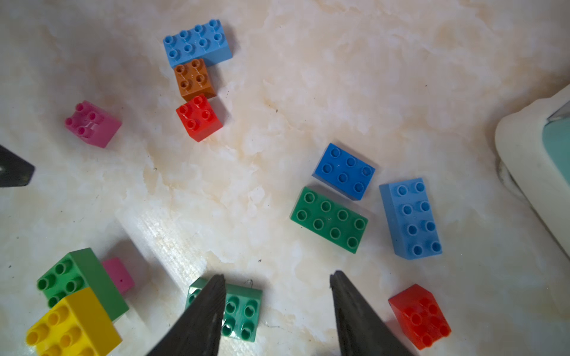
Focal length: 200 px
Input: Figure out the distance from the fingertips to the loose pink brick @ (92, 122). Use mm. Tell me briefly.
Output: The gap is 237 millimetres.
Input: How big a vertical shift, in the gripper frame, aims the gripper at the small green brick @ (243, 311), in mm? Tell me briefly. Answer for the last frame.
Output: Target offset 87 millimetres down.
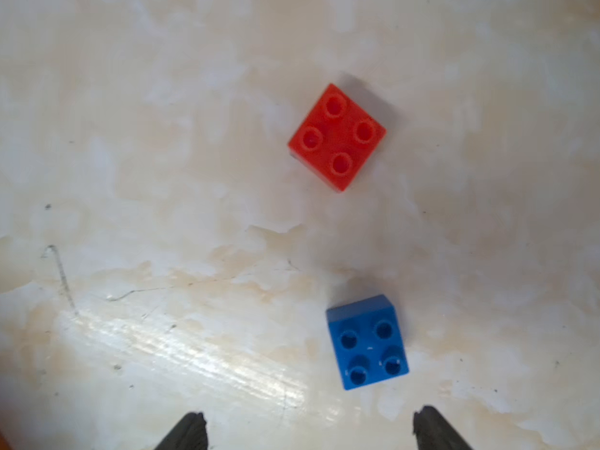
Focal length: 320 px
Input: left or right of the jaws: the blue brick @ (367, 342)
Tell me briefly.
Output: Confirmed: right.
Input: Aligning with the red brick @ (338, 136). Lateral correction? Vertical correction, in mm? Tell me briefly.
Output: The move is 10 millimetres right and 65 millimetres up.
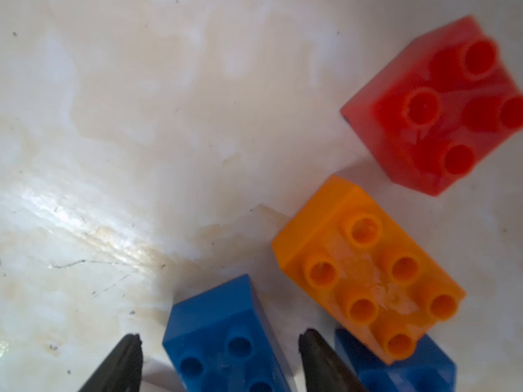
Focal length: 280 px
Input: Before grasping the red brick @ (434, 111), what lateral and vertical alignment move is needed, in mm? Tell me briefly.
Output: 53 millimetres right and 74 millimetres up, roughly.
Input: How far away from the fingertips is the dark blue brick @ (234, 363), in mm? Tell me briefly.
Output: The gap is 9 millimetres.
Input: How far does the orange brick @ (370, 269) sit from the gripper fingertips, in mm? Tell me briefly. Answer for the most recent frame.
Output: It's 54 millimetres.
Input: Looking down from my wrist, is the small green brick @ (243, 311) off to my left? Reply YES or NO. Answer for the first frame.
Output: YES
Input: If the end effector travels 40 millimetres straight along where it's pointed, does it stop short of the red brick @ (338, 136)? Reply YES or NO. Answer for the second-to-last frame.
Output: YES
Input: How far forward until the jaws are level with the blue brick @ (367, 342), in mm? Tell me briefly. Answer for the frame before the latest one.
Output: 54 millimetres in the pointing direction.
